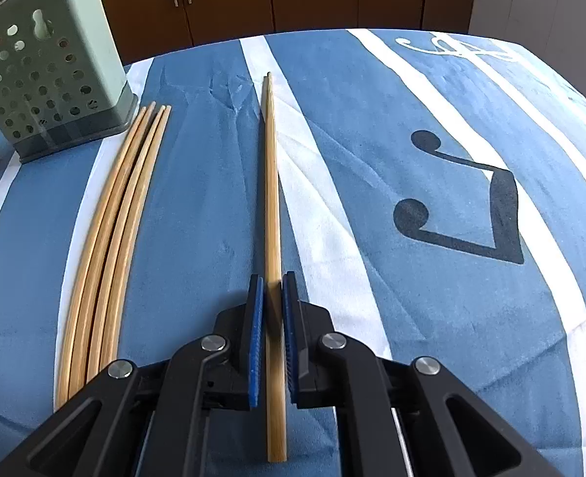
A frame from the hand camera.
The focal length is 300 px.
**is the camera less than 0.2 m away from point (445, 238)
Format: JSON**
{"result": true}

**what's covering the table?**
a blue and white striped cloth with music symbols

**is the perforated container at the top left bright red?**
no, it's pale grey-green

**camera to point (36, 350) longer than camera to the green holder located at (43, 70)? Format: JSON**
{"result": false}

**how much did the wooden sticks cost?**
can't tell from a photo

